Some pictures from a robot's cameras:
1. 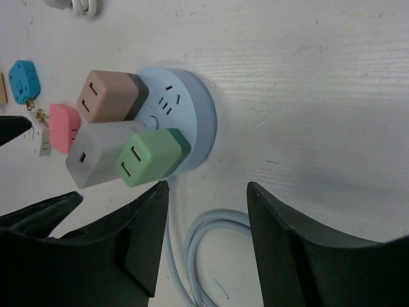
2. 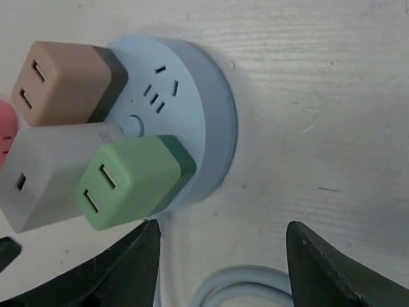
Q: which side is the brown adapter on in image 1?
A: left
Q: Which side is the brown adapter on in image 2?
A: left
